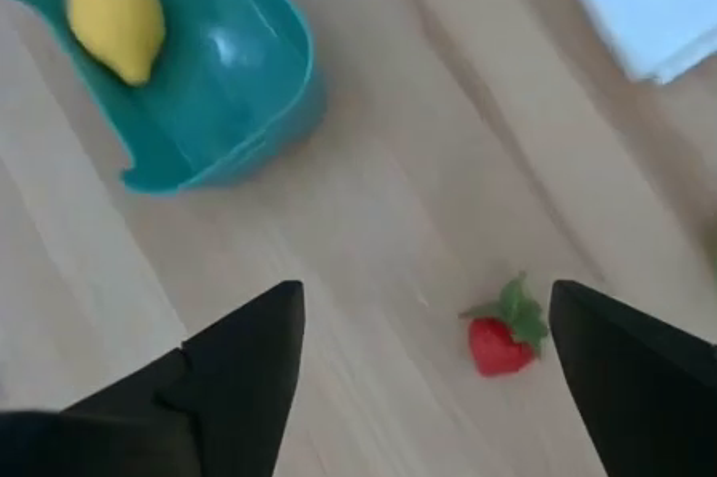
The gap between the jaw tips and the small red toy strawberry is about 12 cm.
